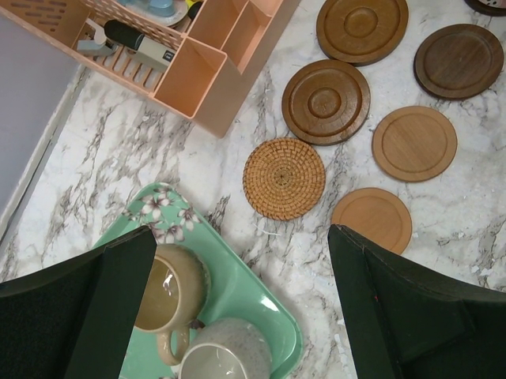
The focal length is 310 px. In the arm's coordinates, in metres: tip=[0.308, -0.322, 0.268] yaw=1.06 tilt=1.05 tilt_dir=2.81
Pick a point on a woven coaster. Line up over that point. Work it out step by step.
Woven coaster: pixel (283, 179)
Where the gripper would land: (307, 237)
Gap right in the picture ≈ -0.027 m
Gap up in the picture ≈ 0.073 m
Picture right, in the arm's axes = (cos(yaw), sin(yaw)) = (cos(1.06), sin(1.06)) = (0.489, 0.872)
Picture up, in the arm's axes = (-sin(yaw), cos(yaw)) = (-0.872, 0.489)
Move = gap right × picture right + gap up × picture up = -0.027 × (0.489, 0.872) + 0.073 × (-0.872, 0.489) = (-0.077, 0.012) m
New position = tip + move = (0.308, -0.322) + (-0.077, 0.012) = (0.231, -0.310) m
Distance to move = √((-0.077)² + 0.012²) = 0.078 m
Lined up before moving (within 0.02 m)? 0.078 ≥ 0.02, so no
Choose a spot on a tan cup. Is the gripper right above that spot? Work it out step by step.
Tan cup: pixel (183, 286)
Where the gripper would land: (307, 237)
Gap right in the picture ≈ -0.122 m
Gap up in the picture ≈ -0.052 m
Picture right, in the arm's axes = (cos(yaw), sin(yaw)) = (cos(1.06), sin(1.06)) = (0.489, 0.872)
Picture up, in the arm's axes = (-sin(yaw), cos(yaw)) = (-0.872, 0.489)
Move = gap right × picture right + gap up × picture up = -0.122 × (0.489, 0.872) + (-0.052) × (-0.872, 0.489) = (-0.014, -0.132) m
New position = tip + move = (0.308, -0.322) + (-0.014, -0.132) = (0.294, -0.454) m
Distance to move = √((-0.014)² + (-0.132)²) = 0.133 m
Lined up (within 0.02 m)? 0.133 ≥ 0.02, so no
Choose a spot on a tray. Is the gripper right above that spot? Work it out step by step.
Tray: pixel (238, 295)
Where the gripper would land: (307, 237)
Gap right in the picture ≈ -0.090 m
Gap up in the picture ≈ -0.075 m
Picture right, in the arm's axes = (cos(yaw), sin(yaw)) = (cos(1.06), sin(1.06)) = (0.489, 0.872)
Picture up, in the arm's axes = (-sin(yaw), cos(yaw)) = (-0.872, 0.489)
Move = gap right × picture right + gap up × picture up = -0.090 × (0.489, 0.872) + (-0.075) × (-0.872, 0.489) = (0.021, -0.115) m
New position = tip + move = (0.308, -0.322) + (0.021, -0.115) = (0.329, -0.437) m
Distance to move = √(0.021² + (-0.115)²) = 0.117 m
Lined up (within 0.02 m)? 0.117 ≥ 0.02, so no
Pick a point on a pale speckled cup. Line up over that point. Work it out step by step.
Pale speckled cup: pixel (231, 349)
Where the gripper would land: (307, 237)
Gap right in the picture ≈ -0.068 m
Gap up in the picture ≈ -0.112 m
Picture right, in the arm's axes = (cos(yaw), sin(yaw)) = (cos(1.06), sin(1.06)) = (0.489, 0.872)
Picture up, in the arm's axes = (-sin(yaw), cos(yaw)) = (-0.872, 0.489)
Move = gap right × picture right + gap up × picture up = -0.068 × (0.489, 0.872) + (-0.112) × (-0.872, 0.489) = (0.064, -0.114) m
New position = tip + move = (0.308, -0.322) + (0.064, -0.114) = (0.372, -0.436) m
Distance to move = √(0.064² + (-0.114)²) = 0.131 m
Lined up before moving (within 0.02 m)? 0.131 ≥ 0.02, so no
